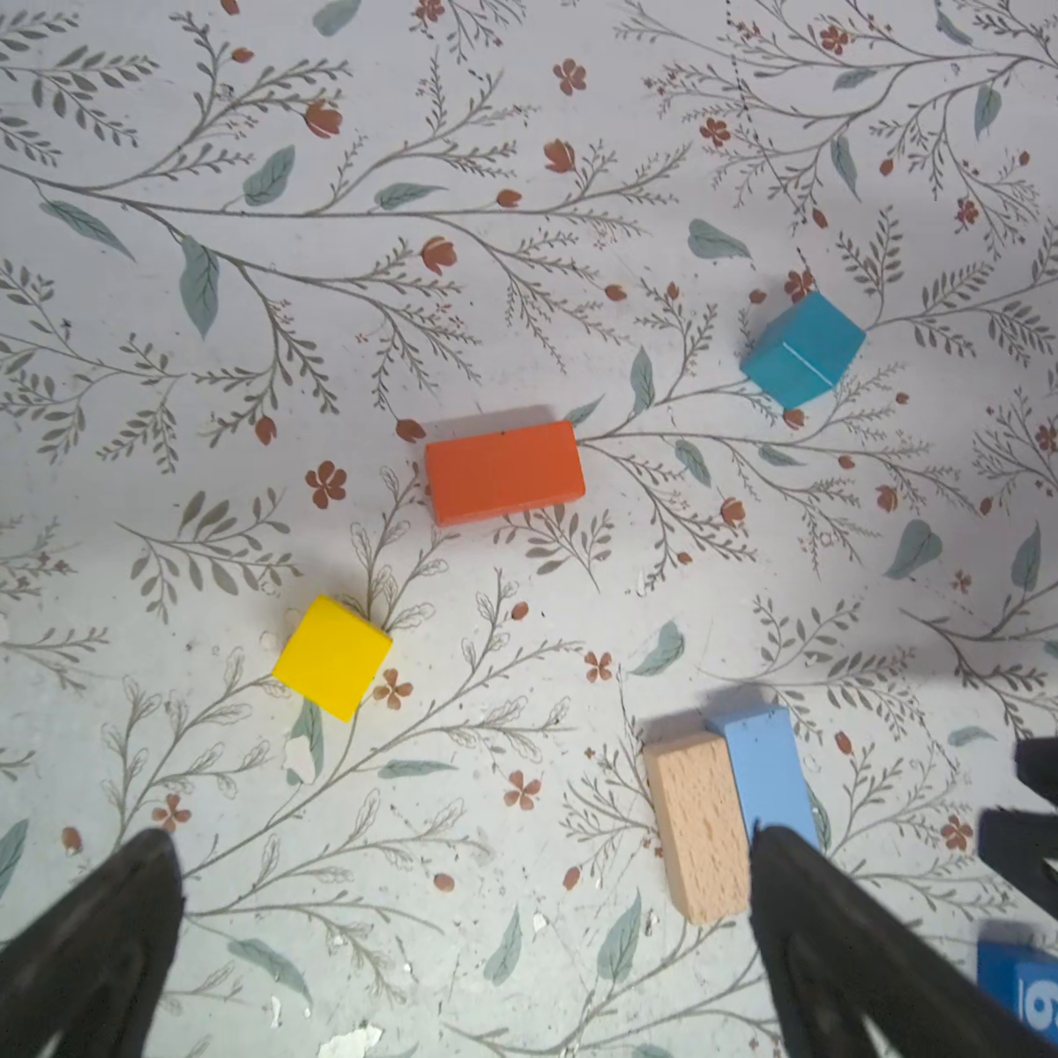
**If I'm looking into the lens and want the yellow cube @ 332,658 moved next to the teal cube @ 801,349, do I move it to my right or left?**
left

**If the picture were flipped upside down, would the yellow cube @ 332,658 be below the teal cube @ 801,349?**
no

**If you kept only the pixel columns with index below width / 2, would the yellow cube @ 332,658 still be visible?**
yes

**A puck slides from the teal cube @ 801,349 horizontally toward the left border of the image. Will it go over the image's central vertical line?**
yes

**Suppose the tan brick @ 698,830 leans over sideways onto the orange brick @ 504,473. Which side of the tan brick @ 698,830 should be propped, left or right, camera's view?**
left

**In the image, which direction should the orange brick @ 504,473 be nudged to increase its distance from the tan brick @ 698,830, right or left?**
left

